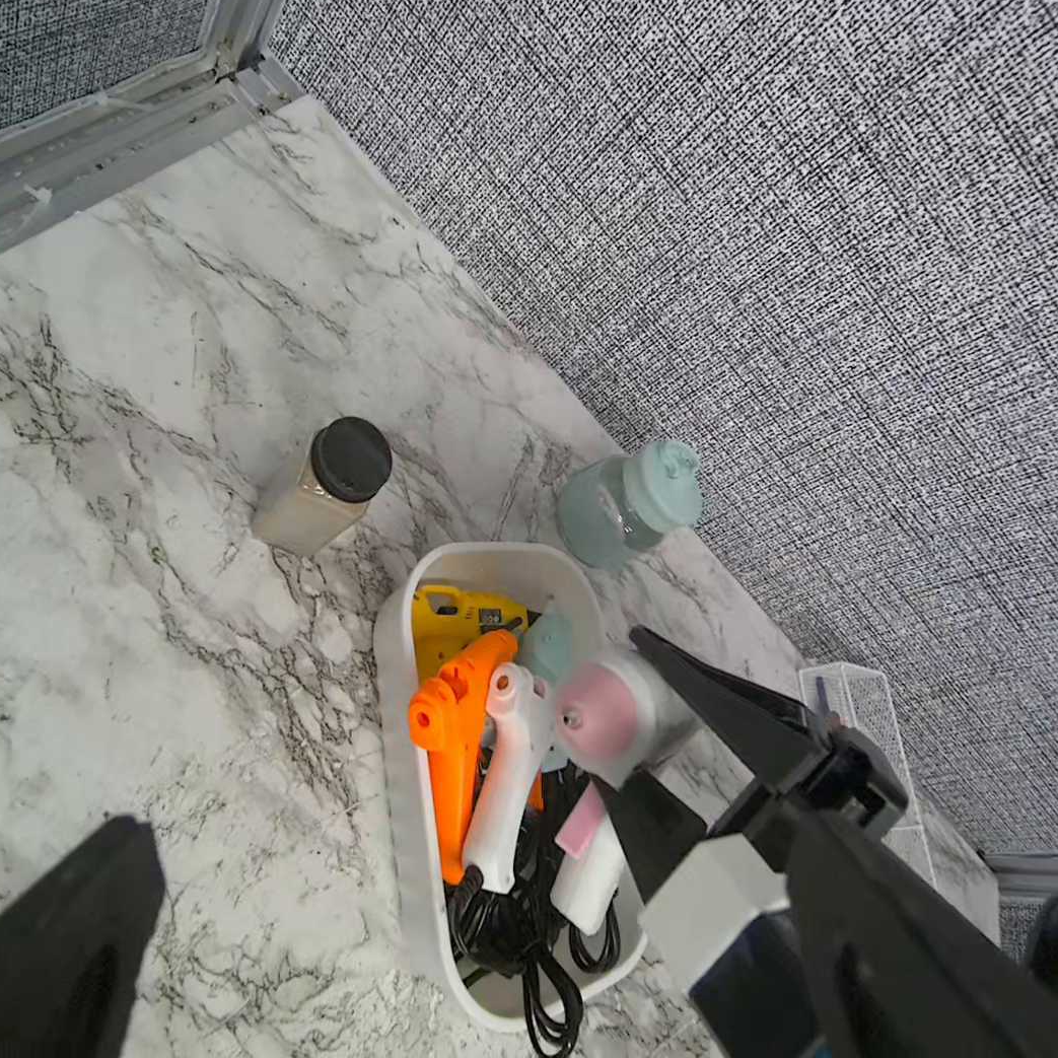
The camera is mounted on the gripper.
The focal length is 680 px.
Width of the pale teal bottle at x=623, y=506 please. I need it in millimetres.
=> about 76 millimetres
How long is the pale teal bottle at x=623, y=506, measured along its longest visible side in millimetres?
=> about 115 millimetres
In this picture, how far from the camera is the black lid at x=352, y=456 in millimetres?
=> about 363 millimetres
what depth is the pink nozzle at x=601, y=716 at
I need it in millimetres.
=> about 255 millimetres
